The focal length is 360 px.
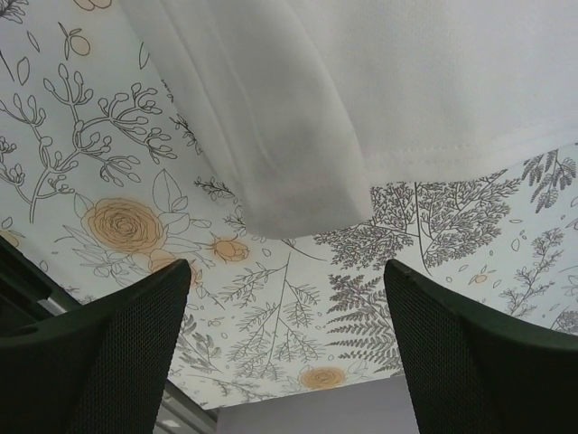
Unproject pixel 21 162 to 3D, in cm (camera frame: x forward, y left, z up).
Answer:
(15.8, 12.1, 2.6)

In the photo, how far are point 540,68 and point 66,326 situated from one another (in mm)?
184

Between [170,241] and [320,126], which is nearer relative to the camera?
[320,126]

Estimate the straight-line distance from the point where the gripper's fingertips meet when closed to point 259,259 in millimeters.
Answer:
60

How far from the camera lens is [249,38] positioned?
12.9cm

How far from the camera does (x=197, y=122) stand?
149mm

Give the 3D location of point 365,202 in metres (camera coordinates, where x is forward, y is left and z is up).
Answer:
(0.181, -0.039, 0.010)

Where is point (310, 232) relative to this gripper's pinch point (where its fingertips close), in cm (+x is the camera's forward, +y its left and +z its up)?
(4.4, -1.3, 1.3)

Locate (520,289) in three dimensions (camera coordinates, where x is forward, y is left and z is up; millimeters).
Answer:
(239, -158, -47)

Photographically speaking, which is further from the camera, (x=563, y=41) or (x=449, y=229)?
(x=449, y=229)

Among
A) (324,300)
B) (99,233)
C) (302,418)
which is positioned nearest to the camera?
(99,233)

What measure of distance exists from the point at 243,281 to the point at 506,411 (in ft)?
0.55

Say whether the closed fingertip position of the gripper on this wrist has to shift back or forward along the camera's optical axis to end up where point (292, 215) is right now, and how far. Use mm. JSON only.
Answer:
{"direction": "forward", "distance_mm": 36}

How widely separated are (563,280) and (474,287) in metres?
0.06

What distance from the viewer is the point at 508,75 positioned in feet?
0.47

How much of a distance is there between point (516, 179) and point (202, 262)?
0.569ft

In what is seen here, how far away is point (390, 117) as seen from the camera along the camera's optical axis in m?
0.15

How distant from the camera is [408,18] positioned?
0.418 ft

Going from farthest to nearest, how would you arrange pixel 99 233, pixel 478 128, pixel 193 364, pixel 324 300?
1. pixel 193 364
2. pixel 324 300
3. pixel 99 233
4. pixel 478 128

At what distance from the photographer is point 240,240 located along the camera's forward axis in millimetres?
197

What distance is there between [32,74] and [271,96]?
0.09 metres

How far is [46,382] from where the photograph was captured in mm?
62

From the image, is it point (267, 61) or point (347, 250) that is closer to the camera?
point (267, 61)

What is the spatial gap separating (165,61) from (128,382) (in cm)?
11.0

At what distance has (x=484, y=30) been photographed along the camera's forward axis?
131 mm

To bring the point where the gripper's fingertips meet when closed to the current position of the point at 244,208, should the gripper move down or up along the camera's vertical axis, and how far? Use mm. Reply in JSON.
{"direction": "up", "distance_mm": 26}

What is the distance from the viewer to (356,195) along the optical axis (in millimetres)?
178
